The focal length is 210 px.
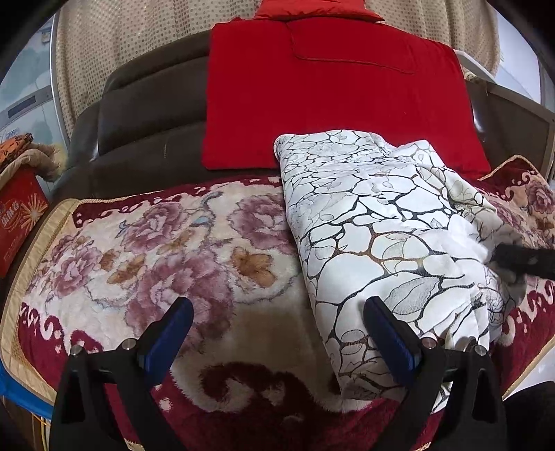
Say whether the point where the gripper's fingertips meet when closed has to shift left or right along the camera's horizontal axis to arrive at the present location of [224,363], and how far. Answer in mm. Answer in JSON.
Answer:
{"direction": "left", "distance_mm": 45}

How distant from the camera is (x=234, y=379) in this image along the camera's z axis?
155 mm

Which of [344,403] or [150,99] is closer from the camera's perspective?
[344,403]

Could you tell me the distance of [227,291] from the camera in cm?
22.4

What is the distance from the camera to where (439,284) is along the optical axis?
0.101 meters

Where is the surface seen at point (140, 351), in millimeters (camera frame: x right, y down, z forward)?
(-52, 43, 63)

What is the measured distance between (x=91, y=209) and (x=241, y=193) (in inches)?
19.85

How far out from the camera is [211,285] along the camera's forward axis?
23.1 centimetres

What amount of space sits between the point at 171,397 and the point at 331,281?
0.572ft

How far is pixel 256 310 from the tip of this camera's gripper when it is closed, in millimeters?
86

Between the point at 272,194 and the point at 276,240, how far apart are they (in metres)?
0.119

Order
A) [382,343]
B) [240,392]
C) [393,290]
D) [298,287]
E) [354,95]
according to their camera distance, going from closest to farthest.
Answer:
[382,343], [393,290], [240,392], [298,287], [354,95]

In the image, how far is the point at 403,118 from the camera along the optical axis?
1.606 ft

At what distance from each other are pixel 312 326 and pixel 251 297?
69 mm

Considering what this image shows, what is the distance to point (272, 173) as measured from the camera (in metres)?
0.491

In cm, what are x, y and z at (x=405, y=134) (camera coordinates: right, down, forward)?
(38.6, -31.3, 49.9)

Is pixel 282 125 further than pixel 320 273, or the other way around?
pixel 282 125

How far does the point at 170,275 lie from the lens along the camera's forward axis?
0.247 meters

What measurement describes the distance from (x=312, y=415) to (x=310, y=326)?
87mm

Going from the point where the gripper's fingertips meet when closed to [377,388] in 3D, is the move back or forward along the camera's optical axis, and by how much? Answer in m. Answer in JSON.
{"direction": "back", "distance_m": 0.043}

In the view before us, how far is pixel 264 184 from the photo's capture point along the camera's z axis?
392 mm

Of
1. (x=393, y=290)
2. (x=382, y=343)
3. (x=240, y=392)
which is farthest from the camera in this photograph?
(x=240, y=392)

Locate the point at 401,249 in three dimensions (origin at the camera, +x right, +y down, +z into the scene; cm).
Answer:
(9.0, 0.7, 13.6)

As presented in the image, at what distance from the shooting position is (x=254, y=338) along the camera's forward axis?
184 millimetres

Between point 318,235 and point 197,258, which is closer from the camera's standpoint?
point 318,235

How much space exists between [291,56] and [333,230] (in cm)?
65.0

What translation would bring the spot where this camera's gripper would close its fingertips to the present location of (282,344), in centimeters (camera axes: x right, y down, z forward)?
(0.7, 6.0, 4.9)
